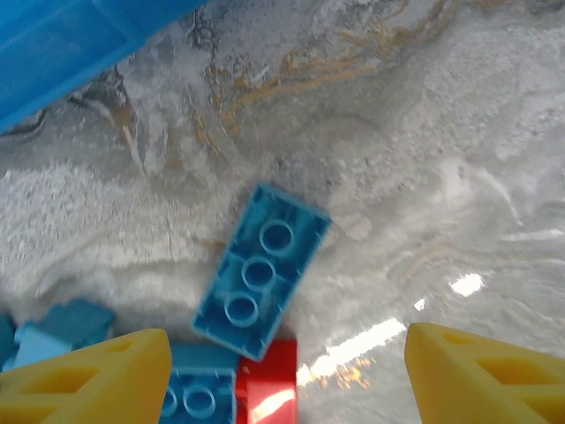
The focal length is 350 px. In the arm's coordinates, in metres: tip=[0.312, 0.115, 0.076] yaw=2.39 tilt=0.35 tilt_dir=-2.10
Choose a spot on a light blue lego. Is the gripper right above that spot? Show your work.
Light blue lego: pixel (271, 249)
Where the gripper would land: (295, 294)
Error right in the image ≈ -0.009 m
Error up in the image ≈ 0.018 m
Image right, in the arm's axes = (cos(yaw), sin(yaw)) = (cos(2.39), sin(2.39)) = (-0.731, 0.683)
Image up, in the arm's axes = (-sin(yaw), cos(yaw)) = (-0.683, -0.731)
Move = error right × image right + error up × image up = -0.009 × (-0.731, 0.683) + 0.018 × (-0.683, -0.731) = (-0.006, -0.019) m
New position = tip + move = (0.312, 0.115) + (-0.006, -0.019) = (0.306, 0.096) m
Distance to move = √((-0.006)² + (-0.019)²) = 0.01992 m
Lined up (within 0.02 m)? 0.01992 < 0.02, so yes
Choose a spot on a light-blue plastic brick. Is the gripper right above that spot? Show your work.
Light-blue plastic brick: pixel (73, 326)
Where the gripper would land: (295, 294)
Error right in the image ≈ -0.092 m
Error up in the image ≈ -0.015 m
Image right, in the arm's axes = (cos(yaw), sin(yaw)) = (cos(2.39), sin(2.39)) = (-0.731, 0.683)
Image up, in the arm's axes = (-sin(yaw), cos(yaw)) = (-0.683, -0.731)
Move = error right × image right + error up × image up = -0.092 × (-0.731, 0.683) + (-0.015) × (-0.683, -0.731) = (0.077, -0.052) m
New position = tip + move = (0.312, 0.115) + (0.077, -0.052) = (0.389, 0.063) m
Distance to move = √(0.077² + (-0.052)²) = 0.093 m
Lined up (within 0.02 m)? 0.093 ≥ 0.02, so no
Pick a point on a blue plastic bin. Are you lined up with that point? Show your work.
Blue plastic bin: pixel (57, 43)
Where the gripper would land: (295, 294)
Error right in the image ≈ -0.069 m
Error up in the image ≈ 0.087 m
Image right, in the arm's axes = (cos(yaw), sin(yaw)) = (cos(2.39), sin(2.39)) = (-0.731, 0.683)
Image up, in the arm's axes = (-sin(yaw), cos(yaw)) = (-0.683, -0.731)
Move = error right × image right + error up × image up = -0.069 × (-0.731, 0.683) + 0.087 × (-0.683, -0.731) = (-0.009, -0.111) m
New position = tip + move = (0.312, 0.115) + (-0.009, -0.111) = (0.303, 0.004) m
Distance to move = √((-0.009)² + (-0.111)²) = 0.111 m
Lined up (within 0.02 m)? 0.111 ≥ 0.02, so no
